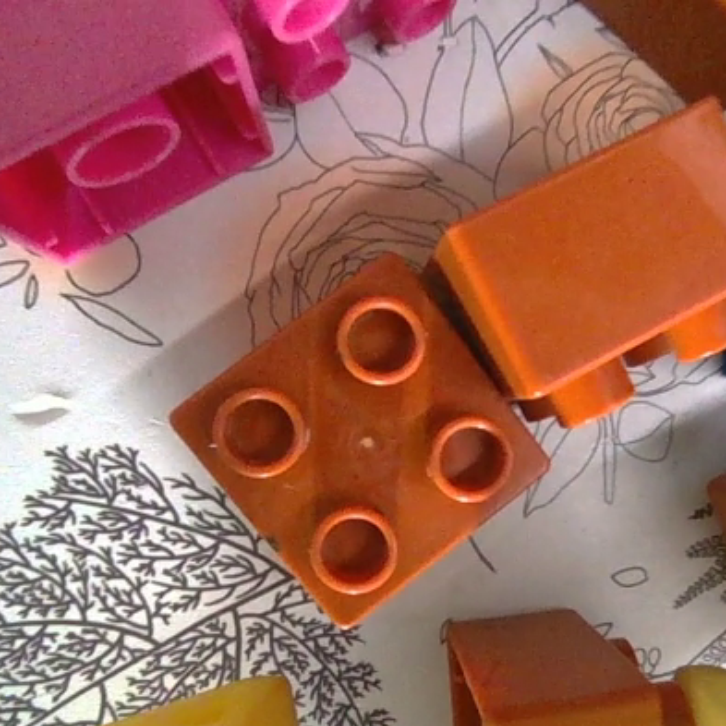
**Is it true that the magenta-pink lego at (60, 121) is anywhere but the right half of the image?**
Yes

**Which way, right or left in the camera's view, would the orange-brown brick at (363, 438) move if kicked on the side turned away from the magenta-pink lego at (60, 121)?**
Left

